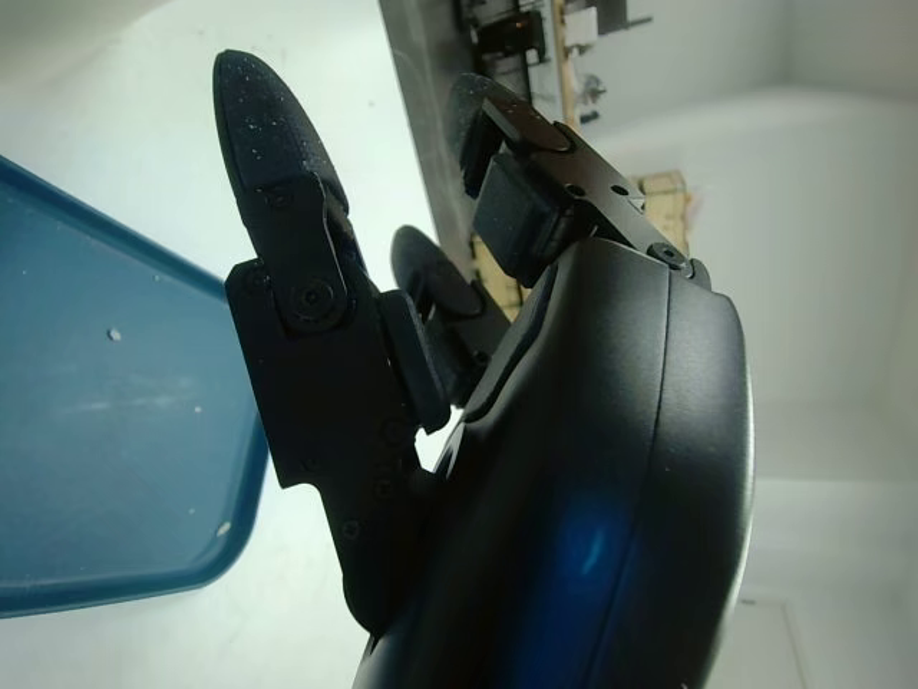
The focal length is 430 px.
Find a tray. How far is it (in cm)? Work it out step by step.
Position in the image: (101, 432)
Endpoints: (133, 231), (133, 599)
Apparent span = 599 − 231 = 368 px
Physical span ≈ 18.2 cm
Depth = focal length × physical span ÷ apparent span = 430 × 18.2 ÷ 368 = 21.3 cm
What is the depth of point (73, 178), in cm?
19.1
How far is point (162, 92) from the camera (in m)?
0.235
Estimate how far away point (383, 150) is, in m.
0.498
